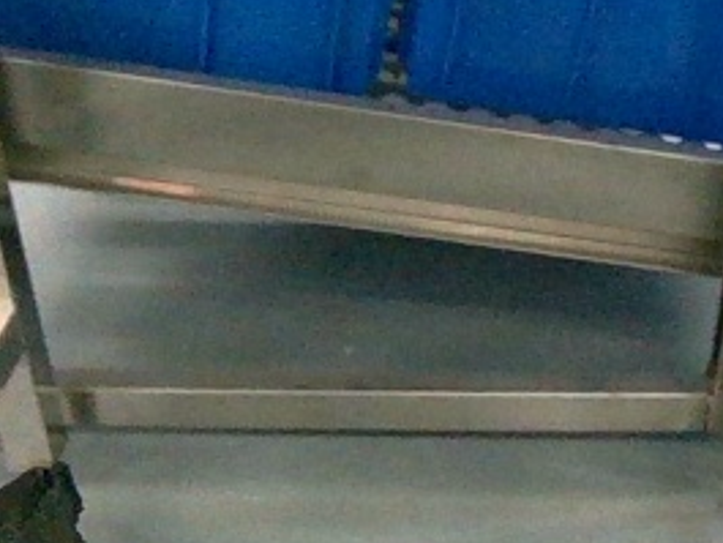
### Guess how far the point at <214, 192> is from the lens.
Looks like 879 mm.

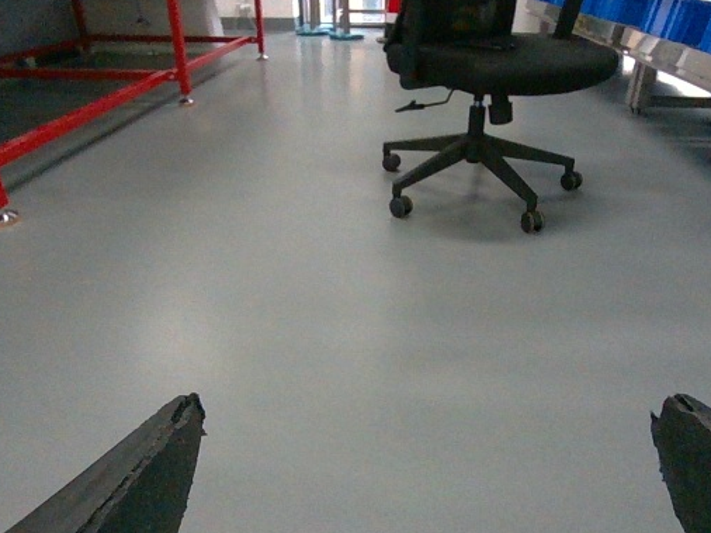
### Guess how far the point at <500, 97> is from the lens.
Looks like 1536 mm.

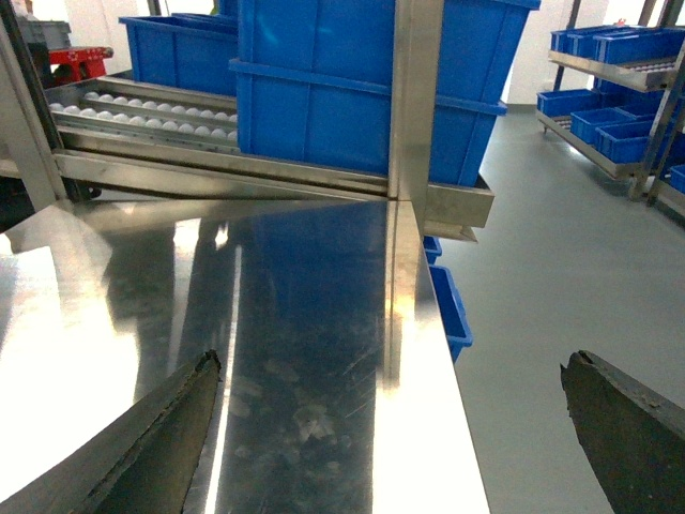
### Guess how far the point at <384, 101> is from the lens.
Looks like 734 mm.

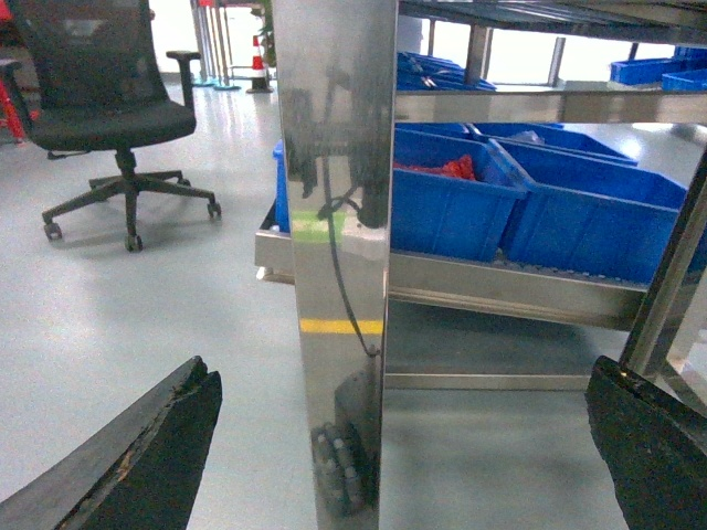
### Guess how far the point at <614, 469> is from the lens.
Looks like 87 mm.

